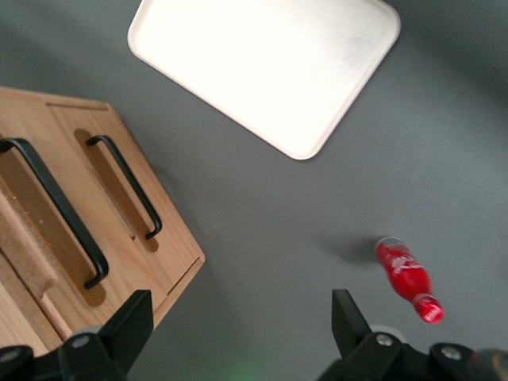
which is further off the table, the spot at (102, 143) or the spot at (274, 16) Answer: The spot at (102, 143)
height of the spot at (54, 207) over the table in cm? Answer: 27.3cm
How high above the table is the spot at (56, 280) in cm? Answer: 30.7cm
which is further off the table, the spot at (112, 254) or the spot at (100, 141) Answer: The spot at (112, 254)
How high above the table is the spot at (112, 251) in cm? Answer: 21.6cm
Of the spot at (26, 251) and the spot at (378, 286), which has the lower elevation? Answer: The spot at (378, 286)
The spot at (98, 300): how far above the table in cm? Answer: 27.5cm
